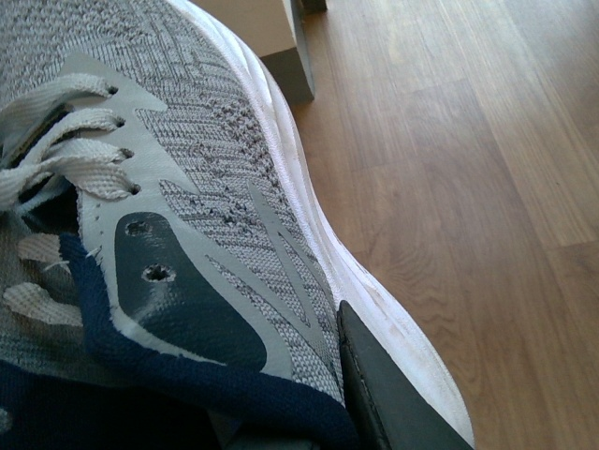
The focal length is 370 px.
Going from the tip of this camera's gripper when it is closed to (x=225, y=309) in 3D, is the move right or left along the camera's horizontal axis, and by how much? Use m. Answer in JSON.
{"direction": "left", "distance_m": 0.021}

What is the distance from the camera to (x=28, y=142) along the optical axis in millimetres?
95

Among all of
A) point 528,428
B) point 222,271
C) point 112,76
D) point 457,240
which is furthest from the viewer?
point 457,240

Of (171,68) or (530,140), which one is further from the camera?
(530,140)

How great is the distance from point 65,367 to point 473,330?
0.48 metres

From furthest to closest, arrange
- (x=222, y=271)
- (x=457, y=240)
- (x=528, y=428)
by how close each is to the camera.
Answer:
(x=457, y=240), (x=528, y=428), (x=222, y=271)

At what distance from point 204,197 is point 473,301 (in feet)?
1.59

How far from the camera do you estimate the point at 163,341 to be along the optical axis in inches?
2.25

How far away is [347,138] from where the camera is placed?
0.64 metres

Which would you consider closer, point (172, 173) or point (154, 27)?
point (172, 173)

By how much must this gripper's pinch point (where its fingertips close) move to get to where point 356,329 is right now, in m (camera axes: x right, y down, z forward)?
(0.005, 0.000, -0.016)

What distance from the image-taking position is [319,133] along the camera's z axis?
2.121 ft

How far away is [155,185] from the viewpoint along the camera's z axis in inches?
3.05

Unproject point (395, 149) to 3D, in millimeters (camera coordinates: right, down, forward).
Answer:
(154, -129, 599)

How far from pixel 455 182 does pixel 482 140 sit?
0.08m

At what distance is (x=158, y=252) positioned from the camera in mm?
66

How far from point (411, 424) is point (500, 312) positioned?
1.575 ft

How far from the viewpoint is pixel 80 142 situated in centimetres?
8.2

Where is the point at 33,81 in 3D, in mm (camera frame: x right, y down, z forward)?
(-78, -44, 108)

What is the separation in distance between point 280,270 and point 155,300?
2.6 cm

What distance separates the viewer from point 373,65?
68.3 cm

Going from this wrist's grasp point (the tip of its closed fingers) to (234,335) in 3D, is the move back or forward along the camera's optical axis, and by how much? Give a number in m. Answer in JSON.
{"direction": "back", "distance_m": 0.039}

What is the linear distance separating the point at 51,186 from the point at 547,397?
52.2cm

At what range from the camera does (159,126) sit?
3.64 inches

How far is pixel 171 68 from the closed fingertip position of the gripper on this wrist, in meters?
0.08

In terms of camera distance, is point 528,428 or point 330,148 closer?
point 528,428

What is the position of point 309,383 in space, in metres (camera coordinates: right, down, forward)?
(0.002, 0.026, 0.063)
